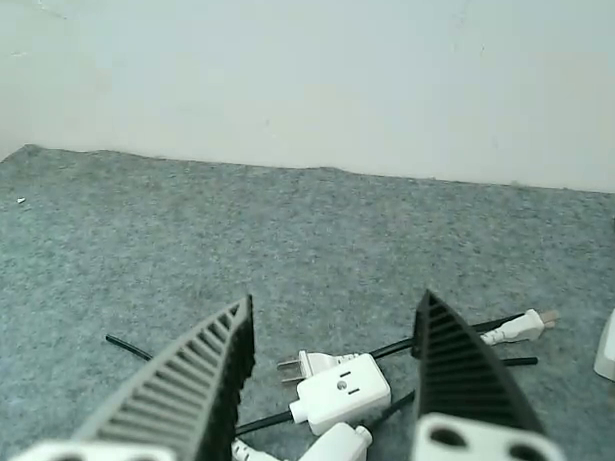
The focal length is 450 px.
- Please verify whether the lens is less than 30 inches from the spot at 100,247. (Y/N)
- Y.
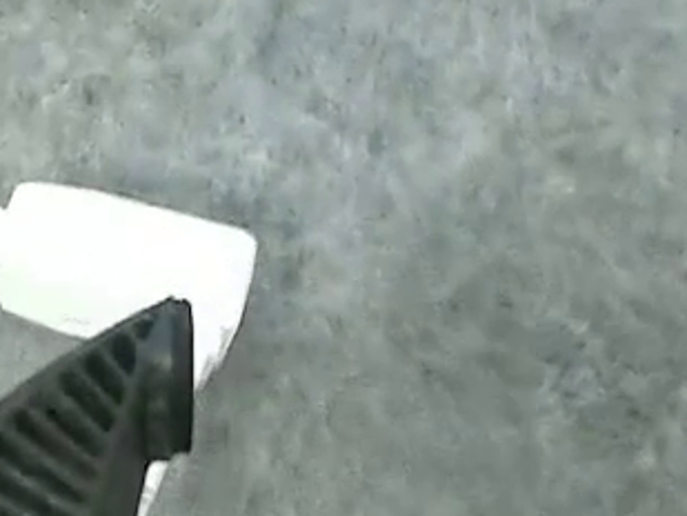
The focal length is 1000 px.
- Please verify whether the lens is less than 3.5 inches from the white socket @ 123,265. (Y/N)
- N.
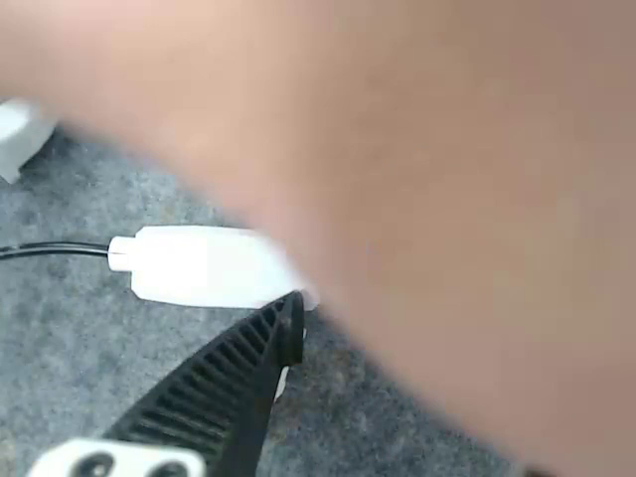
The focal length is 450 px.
- Please verify whether the lens is less than 2.5 inches from the white plug @ 199,263. (Y/N)
- N.
